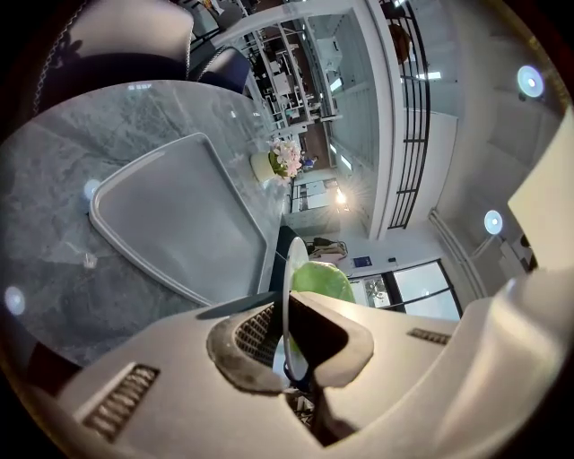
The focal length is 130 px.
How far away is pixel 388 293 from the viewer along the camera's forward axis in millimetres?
2732

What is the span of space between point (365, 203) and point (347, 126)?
252.5cm

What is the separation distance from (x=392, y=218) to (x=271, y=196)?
13.642ft

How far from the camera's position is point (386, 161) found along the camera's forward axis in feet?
7.17

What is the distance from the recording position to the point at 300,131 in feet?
18.67

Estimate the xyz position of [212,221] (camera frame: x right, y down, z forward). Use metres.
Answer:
(-0.155, -0.011, 0.263)

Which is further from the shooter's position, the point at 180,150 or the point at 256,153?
the point at 256,153

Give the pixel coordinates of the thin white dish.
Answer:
(293,269)

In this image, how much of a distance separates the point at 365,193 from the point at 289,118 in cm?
278.9

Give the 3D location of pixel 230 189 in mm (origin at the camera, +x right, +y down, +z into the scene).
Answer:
(-143, -97, 329)

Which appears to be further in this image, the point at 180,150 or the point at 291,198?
the point at 291,198

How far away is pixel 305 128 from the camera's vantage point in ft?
18.46

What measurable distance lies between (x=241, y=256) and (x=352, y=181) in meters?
5.06

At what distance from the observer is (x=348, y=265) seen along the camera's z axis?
3.29 meters

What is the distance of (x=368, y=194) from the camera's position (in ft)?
10.82

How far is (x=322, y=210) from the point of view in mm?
4675

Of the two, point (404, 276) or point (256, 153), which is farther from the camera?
point (404, 276)

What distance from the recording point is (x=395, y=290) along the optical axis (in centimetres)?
270.7
